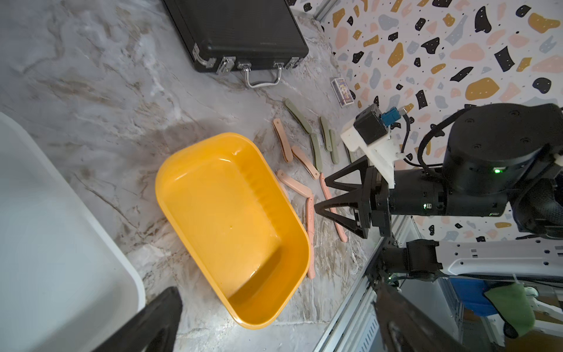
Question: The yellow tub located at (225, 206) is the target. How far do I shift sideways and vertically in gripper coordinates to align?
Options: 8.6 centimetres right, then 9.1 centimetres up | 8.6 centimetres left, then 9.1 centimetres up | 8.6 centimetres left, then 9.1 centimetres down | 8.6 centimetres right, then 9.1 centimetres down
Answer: 8.6 centimetres left, then 9.1 centimetres down

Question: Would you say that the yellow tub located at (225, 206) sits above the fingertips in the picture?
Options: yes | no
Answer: yes

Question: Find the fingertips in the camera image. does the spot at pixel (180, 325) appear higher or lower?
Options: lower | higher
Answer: lower

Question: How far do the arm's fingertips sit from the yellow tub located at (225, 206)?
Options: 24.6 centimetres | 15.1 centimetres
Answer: 24.6 centimetres

